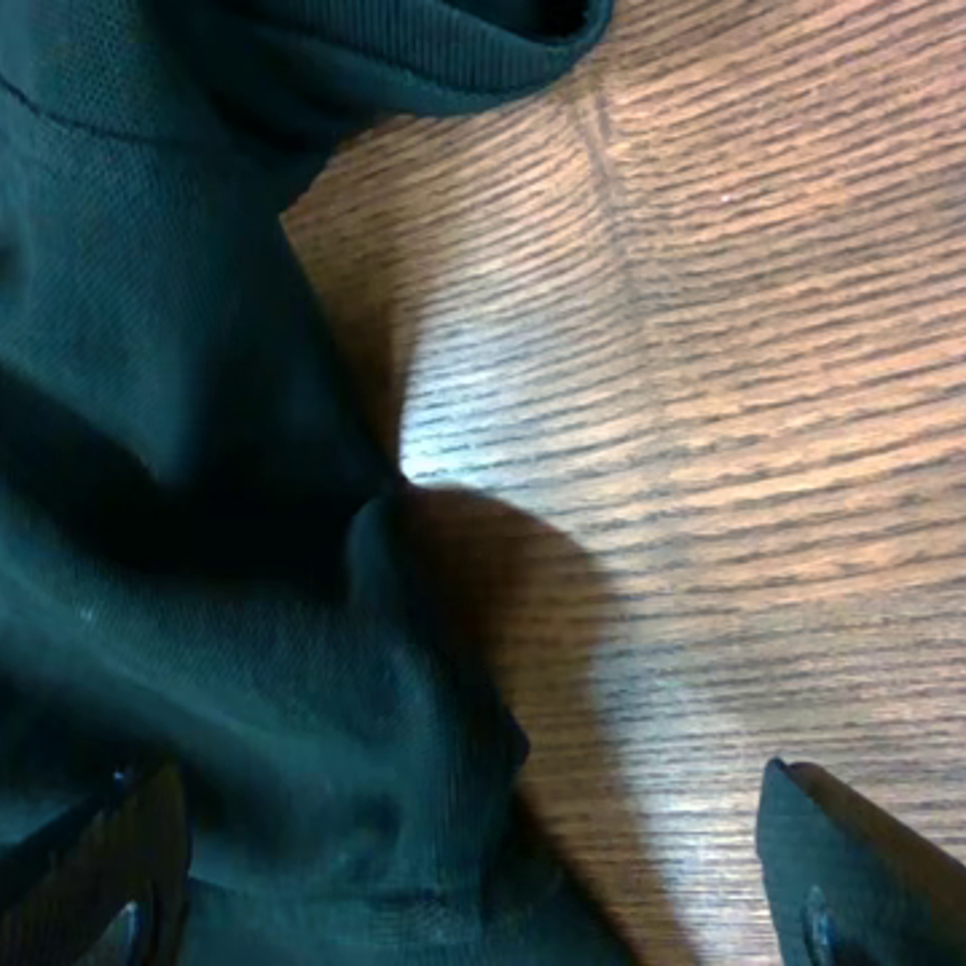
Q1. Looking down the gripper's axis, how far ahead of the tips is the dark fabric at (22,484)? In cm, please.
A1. 5.3

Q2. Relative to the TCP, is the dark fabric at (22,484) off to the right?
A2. No

